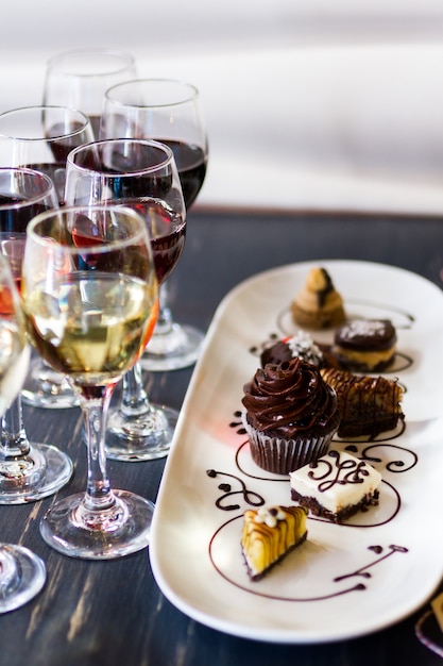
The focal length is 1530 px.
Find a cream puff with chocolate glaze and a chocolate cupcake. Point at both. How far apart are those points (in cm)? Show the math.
Cream puff with chocolate glaze: at (318, 302), depth: about 93.4 cm
Chocolate cupcake: at (289, 415), depth: about 77.3 cm
Difference across the image: about 6.5 cm
Depth difference = 93.4 - 77.3 = 16.1 cm
Total distance = sqrt(difference across the image^2 + depth difference^2) = sqrt(6.5^2 + 16.1^2) = 17.4 cm
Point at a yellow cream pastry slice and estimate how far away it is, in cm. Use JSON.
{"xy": [271, 536], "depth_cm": 69.3}
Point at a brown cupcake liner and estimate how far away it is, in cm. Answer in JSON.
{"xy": [285, 450], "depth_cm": 77.4}
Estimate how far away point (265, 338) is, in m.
0.929
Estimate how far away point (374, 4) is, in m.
1.166
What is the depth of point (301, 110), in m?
1.206
